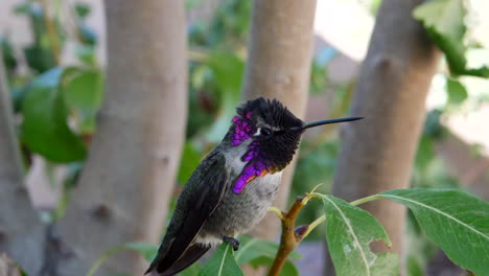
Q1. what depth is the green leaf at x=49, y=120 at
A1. 40.0 centimeters

